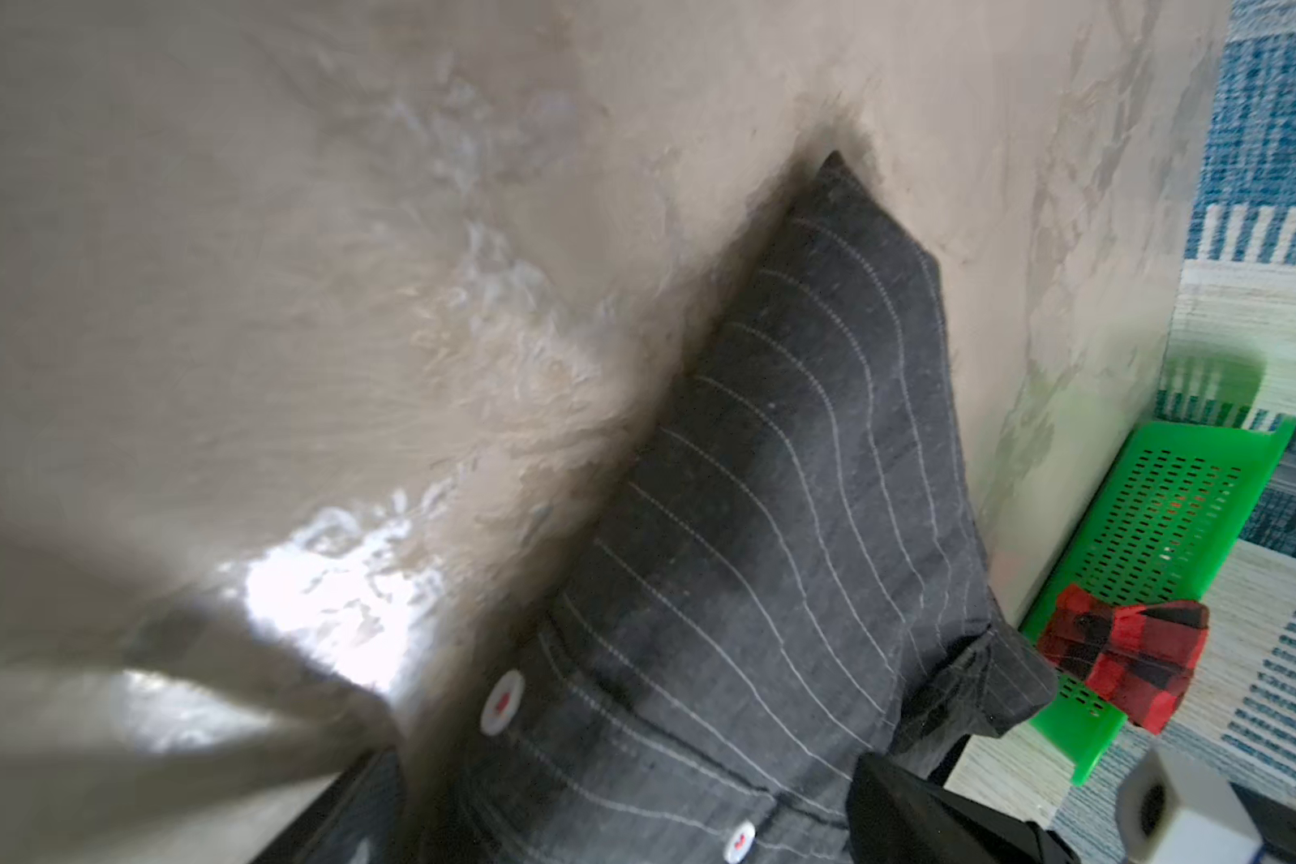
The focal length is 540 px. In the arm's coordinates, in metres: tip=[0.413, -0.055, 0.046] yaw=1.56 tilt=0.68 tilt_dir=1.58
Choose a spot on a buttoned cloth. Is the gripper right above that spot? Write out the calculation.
Buttoned cloth: pixel (786, 505)
Going straight down, the gripper lands at: (605, 767)
Gap right in the picture ≈ 0.044 m
Gap up in the picture ≈ 0.036 m
Picture right, in the arm's axes = (cos(yaw), sin(yaw)) = (cos(1.56), sin(1.56)) = (0.011, 1.000)
Picture up, in the arm's axes = (-sin(yaw), cos(yaw)) = (-1.000, 0.011)
Move = gap right × picture right + gap up × picture up = 0.044 × (0.011, 1.000) + 0.036 × (-1.000, 0.011) = (-0.036, 0.044) m
Target = tip + move = (0.413, -0.055) + (-0.036, 0.044) = (0.377, -0.011) m
Length of the move = √((-0.036)² + 0.044²) = 0.057 m
Lined up (within 0.02 m)? 0.057 ≥ 0.02, so no
